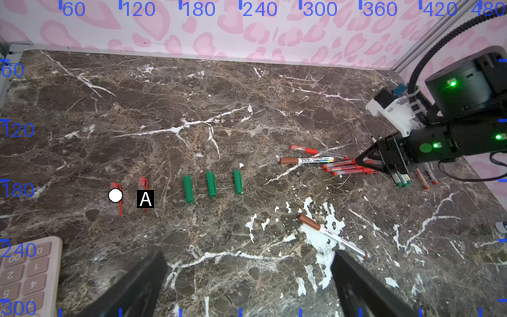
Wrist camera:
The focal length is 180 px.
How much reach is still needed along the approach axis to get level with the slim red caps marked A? Approximately 6.3 inches.
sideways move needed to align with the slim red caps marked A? 7.7 inches to the left.
